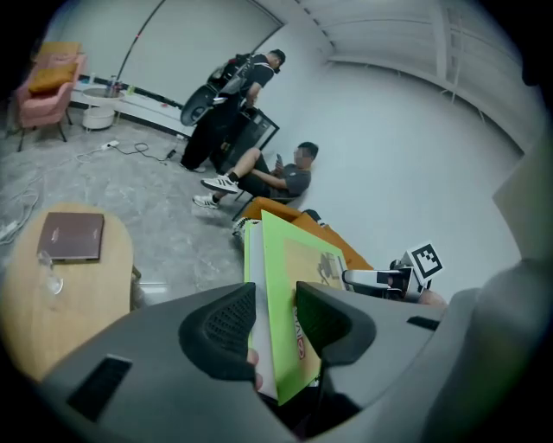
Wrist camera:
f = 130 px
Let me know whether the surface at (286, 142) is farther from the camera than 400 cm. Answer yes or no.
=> no
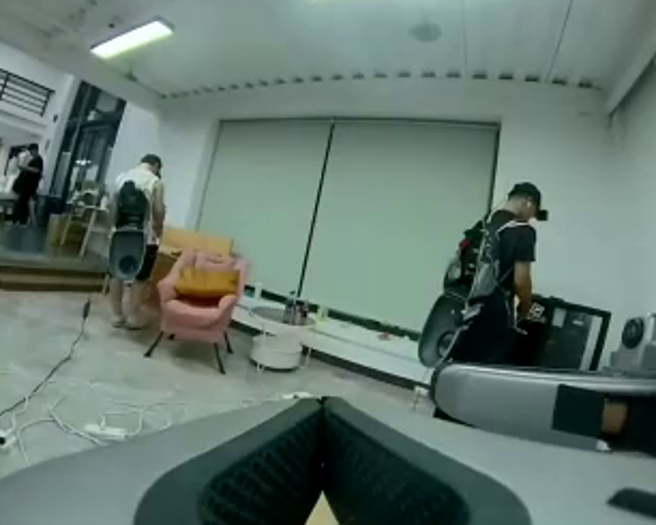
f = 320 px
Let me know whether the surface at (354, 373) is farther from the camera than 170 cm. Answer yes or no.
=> yes
